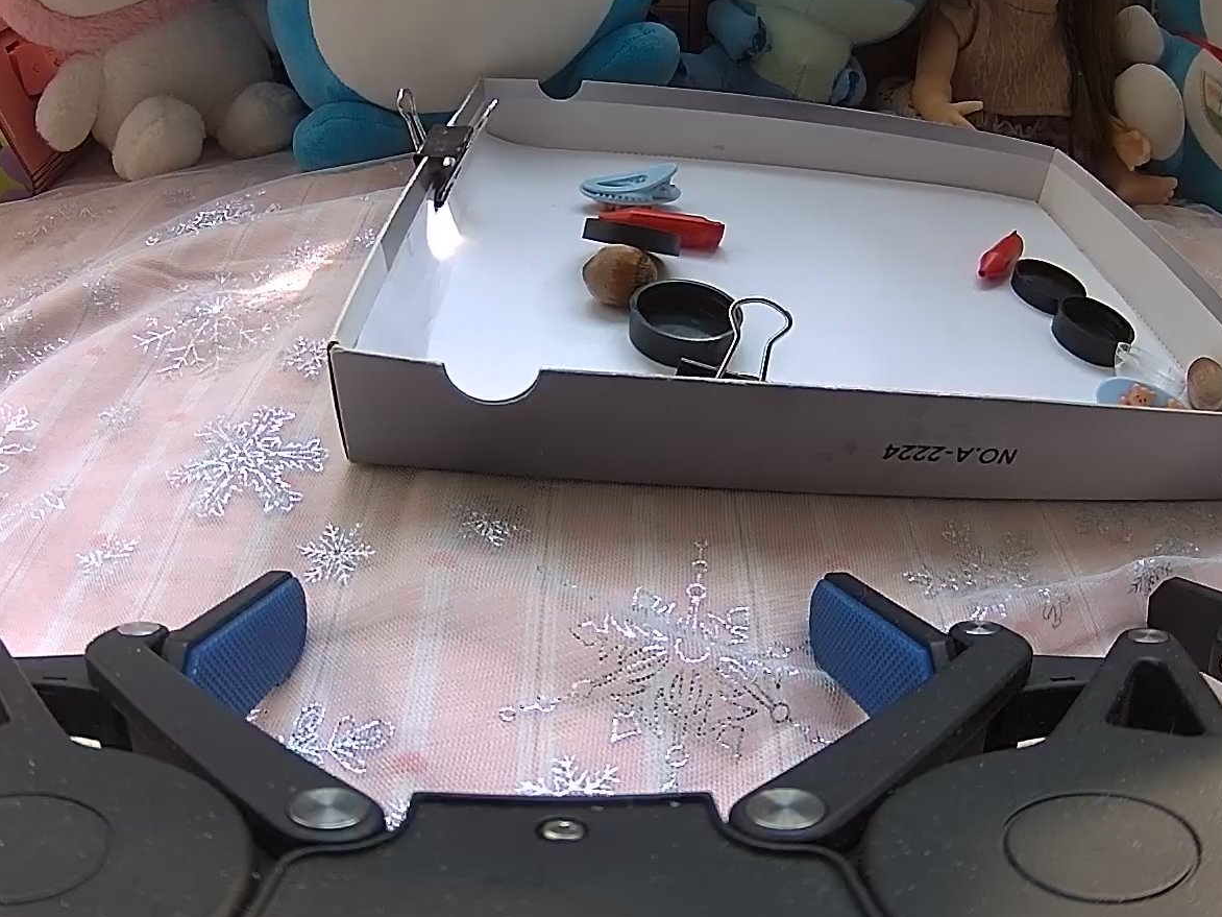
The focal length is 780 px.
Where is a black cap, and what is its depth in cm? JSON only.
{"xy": [679, 322], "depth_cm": 22.9}
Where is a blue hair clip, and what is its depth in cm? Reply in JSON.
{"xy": [632, 187], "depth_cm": 29.3}
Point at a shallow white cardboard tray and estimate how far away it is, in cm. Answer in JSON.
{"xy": [828, 458], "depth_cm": 17.3}
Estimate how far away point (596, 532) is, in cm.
17.1
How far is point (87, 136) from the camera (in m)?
0.37
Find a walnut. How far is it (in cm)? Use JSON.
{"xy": [619, 275], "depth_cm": 23.5}
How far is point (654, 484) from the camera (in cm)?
18.2
